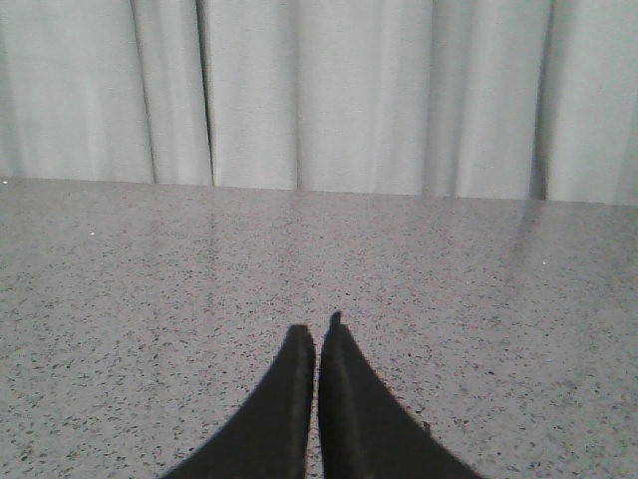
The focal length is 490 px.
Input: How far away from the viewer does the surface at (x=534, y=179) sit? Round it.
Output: ~0.64 m
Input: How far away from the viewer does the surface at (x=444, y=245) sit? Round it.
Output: ~0.46 m
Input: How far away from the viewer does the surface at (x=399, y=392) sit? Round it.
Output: ~0.26 m
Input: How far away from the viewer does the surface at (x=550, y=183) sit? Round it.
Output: ~0.63 m
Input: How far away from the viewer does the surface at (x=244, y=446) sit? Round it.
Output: ~0.07 m
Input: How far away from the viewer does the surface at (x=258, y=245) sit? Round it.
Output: ~0.45 m
